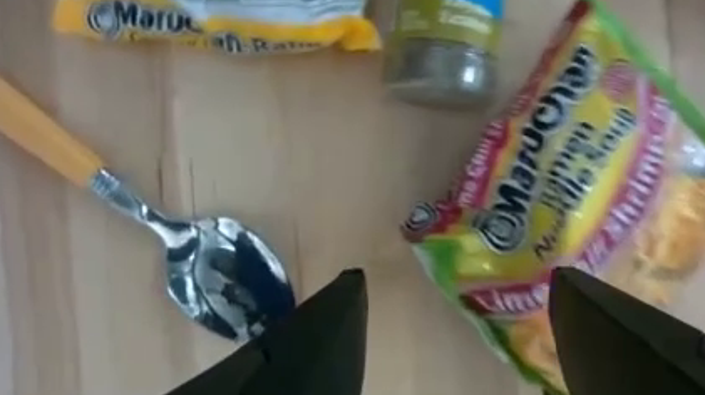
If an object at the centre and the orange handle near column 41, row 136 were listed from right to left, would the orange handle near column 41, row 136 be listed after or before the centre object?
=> After.
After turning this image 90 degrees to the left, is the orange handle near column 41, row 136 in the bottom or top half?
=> Bottom.
